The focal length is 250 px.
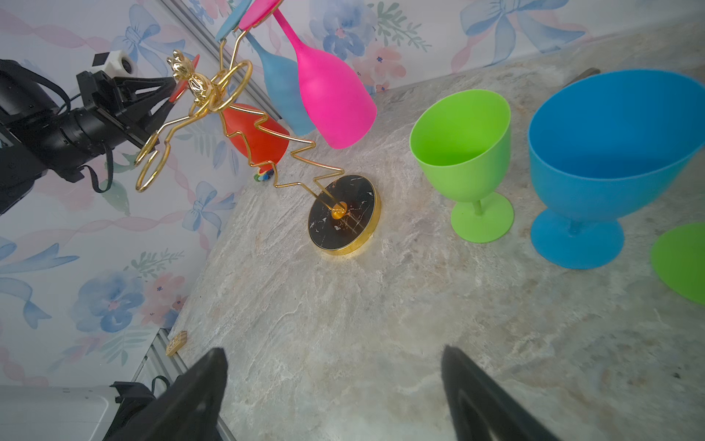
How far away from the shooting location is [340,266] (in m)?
0.441

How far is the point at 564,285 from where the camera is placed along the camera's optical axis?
263 millimetres

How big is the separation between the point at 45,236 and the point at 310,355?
1.994 ft

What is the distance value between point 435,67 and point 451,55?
38 mm

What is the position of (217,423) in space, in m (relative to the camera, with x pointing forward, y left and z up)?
(0.080, 0.037, -0.061)

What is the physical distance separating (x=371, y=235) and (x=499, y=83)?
32.3cm

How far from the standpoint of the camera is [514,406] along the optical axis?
6.3 cm

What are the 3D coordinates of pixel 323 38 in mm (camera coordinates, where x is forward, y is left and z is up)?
(563, 23, 389)

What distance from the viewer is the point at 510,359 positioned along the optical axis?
263mm

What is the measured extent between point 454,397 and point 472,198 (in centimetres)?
21.1

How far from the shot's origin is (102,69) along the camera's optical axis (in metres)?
0.357

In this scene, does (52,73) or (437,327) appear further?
(52,73)

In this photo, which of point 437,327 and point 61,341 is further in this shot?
point 61,341

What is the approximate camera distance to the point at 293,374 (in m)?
0.401

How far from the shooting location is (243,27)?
0.794ft

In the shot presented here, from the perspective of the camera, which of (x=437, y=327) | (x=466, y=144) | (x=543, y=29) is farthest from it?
(x=543, y=29)

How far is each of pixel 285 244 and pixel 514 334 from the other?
16.69 inches

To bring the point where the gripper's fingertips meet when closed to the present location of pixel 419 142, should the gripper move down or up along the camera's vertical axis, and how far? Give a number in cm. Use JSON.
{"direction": "up", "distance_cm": 12.6}

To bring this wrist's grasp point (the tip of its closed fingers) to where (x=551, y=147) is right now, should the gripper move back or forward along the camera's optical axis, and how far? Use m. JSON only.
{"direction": "forward", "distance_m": 0.109}

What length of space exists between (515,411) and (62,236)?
79.6 cm

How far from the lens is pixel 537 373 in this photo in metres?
0.247

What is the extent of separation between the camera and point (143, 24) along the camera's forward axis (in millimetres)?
605

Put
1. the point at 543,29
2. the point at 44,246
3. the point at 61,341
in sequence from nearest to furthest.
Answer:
the point at 543,29 → the point at 44,246 → the point at 61,341

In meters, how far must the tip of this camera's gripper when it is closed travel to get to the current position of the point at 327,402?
0.322

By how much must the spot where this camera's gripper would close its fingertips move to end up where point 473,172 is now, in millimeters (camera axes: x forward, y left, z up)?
(120, -123, 90)

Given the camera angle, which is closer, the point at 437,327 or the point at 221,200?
the point at 437,327

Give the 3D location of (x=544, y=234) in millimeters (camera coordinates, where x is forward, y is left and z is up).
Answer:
(289, -248, -15)
